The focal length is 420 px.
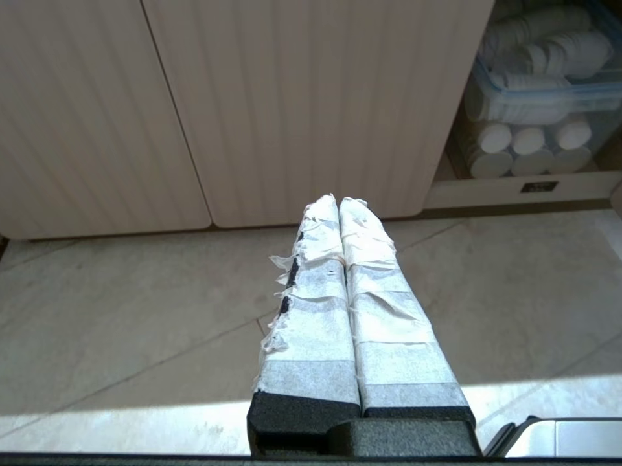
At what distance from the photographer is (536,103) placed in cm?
71.6

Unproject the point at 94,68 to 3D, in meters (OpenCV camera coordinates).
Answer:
(-0.281, -0.213, 0.543)

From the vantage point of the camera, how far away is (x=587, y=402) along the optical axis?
703 mm

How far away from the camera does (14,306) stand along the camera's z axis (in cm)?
80.2

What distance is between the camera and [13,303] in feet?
2.638

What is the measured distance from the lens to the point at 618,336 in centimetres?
77.2

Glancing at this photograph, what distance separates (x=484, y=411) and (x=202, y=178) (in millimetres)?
617

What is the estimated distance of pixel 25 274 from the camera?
0.843m

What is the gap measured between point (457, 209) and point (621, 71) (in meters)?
0.376

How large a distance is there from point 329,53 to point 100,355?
2.096 feet

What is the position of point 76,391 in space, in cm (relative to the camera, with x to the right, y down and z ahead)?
(-40.3, 27.3, 71.0)

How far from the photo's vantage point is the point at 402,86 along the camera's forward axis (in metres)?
0.610

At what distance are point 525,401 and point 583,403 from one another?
0.095 metres

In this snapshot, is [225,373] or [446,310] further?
[446,310]

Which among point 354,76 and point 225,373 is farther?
point 225,373

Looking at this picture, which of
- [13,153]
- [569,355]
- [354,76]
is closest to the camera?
[354,76]

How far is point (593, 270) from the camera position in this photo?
2.802 feet

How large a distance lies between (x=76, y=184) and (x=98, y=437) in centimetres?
42.3

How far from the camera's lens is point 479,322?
2.588 feet

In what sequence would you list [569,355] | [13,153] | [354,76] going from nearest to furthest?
[354,76], [13,153], [569,355]

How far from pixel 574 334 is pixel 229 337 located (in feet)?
2.075

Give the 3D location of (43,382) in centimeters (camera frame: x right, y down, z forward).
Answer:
(-46.7, 26.1, 71.9)

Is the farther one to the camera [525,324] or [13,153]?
[525,324]
